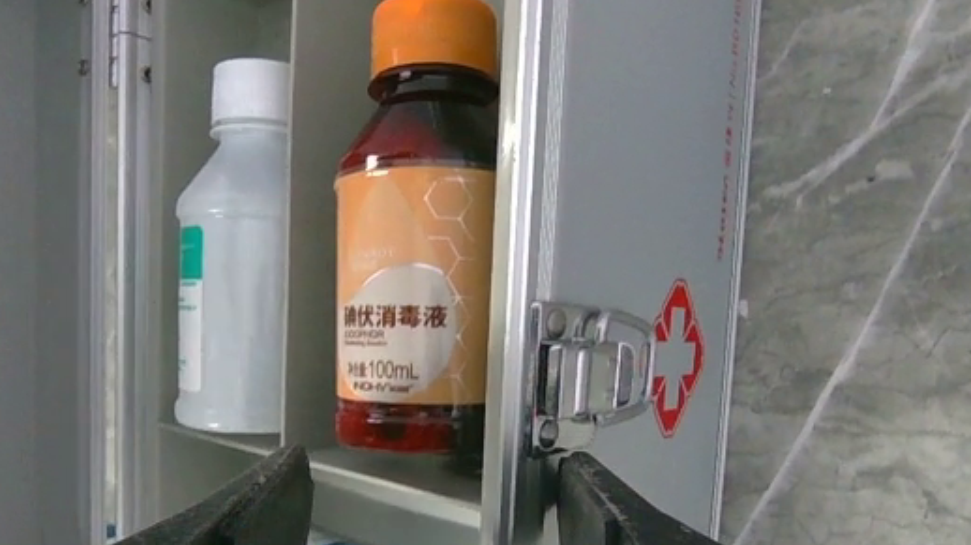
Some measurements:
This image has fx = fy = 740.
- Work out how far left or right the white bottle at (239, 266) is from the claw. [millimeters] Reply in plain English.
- Roughly 59 mm to the left for the white bottle at (239, 266).
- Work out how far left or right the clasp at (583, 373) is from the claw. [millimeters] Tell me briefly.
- Roughly 26 mm to the right for the clasp at (583, 373).
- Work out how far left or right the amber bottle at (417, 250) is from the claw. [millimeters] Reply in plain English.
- Roughly 6 mm to the left for the amber bottle at (417, 250).
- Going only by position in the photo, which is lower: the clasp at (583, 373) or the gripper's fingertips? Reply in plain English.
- The gripper's fingertips are lower in the photo.
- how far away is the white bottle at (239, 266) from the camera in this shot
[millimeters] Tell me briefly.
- Close to 205 mm.
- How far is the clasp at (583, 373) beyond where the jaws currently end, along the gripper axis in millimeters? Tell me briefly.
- 6 mm or so.
